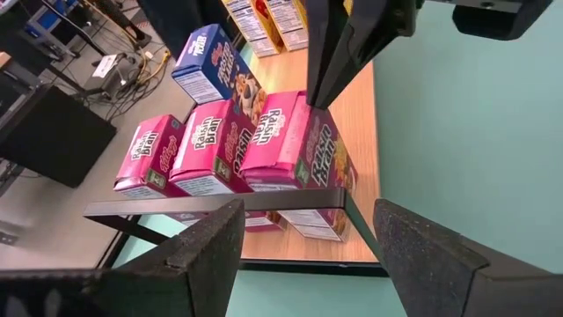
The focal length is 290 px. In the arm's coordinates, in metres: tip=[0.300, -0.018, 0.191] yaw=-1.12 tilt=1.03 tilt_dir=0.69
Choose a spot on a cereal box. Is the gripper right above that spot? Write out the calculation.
Cereal box: at (297, 158)
Where the gripper would land: (378, 302)
Gap right in the picture ~ -0.016 m
Gap up in the picture ~ 0.054 m
Picture right, in the arm's axes = (cos(yaw), sin(yaw)) = (cos(-1.12), sin(-1.12)) = (0.436, -0.900)
Picture up, in the arm's axes = (-sin(yaw), cos(yaw)) = (0.900, 0.436)
Move = gap right * picture right + gap up * picture up = -0.016 * (0.436, -0.900) + 0.054 * (0.900, 0.436) = (0.042, 0.038) m
New position = tip + move = (0.300, -0.018) + (0.042, 0.038) = (0.342, 0.020) m
Distance to move = sqrt(0.042**2 + 0.038**2) = 0.057 m
Lined up (within 0.02 m)? 0.057 >= 0.02, so no
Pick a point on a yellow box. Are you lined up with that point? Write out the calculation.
Yellow box: at (249, 12)
Where the gripper would land: (378, 302)
Gap right in the picture ~ -0.090 m
Gap up in the picture ~ 0.354 m
Picture right, in the arm's axes = (cos(yaw), sin(yaw)) = (cos(-1.12), sin(-1.12)) = (0.436, -0.900)
Picture up, in the arm's axes = (-sin(yaw), cos(yaw)) = (0.900, 0.436)
Move = gap right * picture right + gap up * picture up = -0.090 * (0.436, -0.900) + 0.354 * (0.900, 0.436) = (0.279, 0.235) m
New position = tip + move = (0.300, -0.018) + (0.279, 0.235) = (0.579, 0.217) m
Distance to move = sqrt(0.279**2 + 0.235**2) = 0.365 m
Lined up (within 0.02 m)? 0.365 >= 0.02, so no
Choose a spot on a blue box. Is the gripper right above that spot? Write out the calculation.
Blue box: at (212, 73)
Where the gripper would land: (378, 302)
Gap right in the picture ~ -0.111 m
Gap up in the picture ~ 0.204 m
Picture right, in the arm's axes = (cos(yaw), sin(yaw)) = (cos(-1.12), sin(-1.12)) = (0.436, -0.900)
Picture up, in the arm's axes = (-sin(yaw), cos(yaw)) = (0.900, 0.436)
Move = gap right * picture right + gap up * picture up = -0.111 * (0.436, -0.900) + 0.204 * (0.900, 0.436) = (0.135, 0.189) m
New position = tip + move = (0.300, -0.018) + (0.135, 0.189) = (0.435, 0.171) m
Distance to move = sqrt(0.135**2 + 0.189**2) = 0.232 m
Lined up (within 0.02 m)? 0.232 >= 0.02, so no
